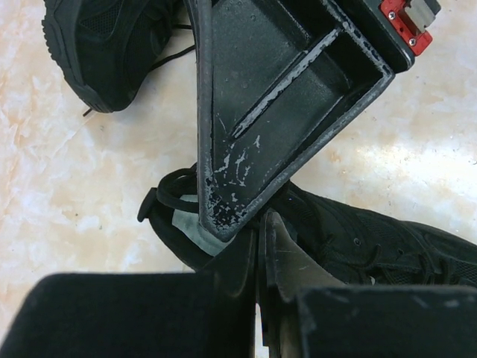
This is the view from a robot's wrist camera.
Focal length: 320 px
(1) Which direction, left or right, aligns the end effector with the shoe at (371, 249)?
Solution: right
